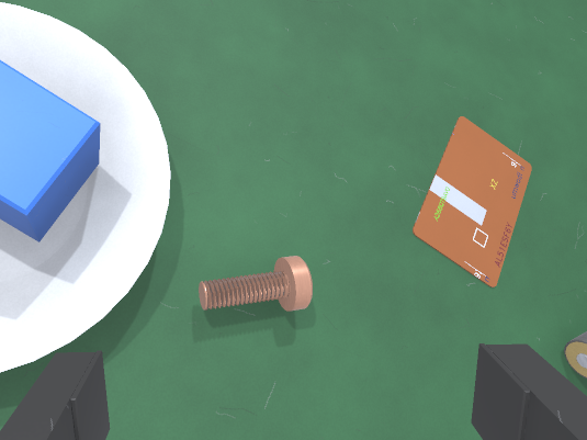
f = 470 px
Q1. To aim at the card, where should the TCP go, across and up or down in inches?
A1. right 4.6; up 0.4

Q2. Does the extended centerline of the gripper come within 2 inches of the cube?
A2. Nope.

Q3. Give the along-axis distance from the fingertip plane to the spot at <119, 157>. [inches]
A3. 3.7

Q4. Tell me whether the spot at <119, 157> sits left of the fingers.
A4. Yep.

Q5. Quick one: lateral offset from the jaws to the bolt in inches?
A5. left 0.1

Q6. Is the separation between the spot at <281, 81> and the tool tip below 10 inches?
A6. Yep.

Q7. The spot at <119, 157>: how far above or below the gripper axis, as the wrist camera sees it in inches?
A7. up 1.7

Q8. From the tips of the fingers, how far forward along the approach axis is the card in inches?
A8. 5.9

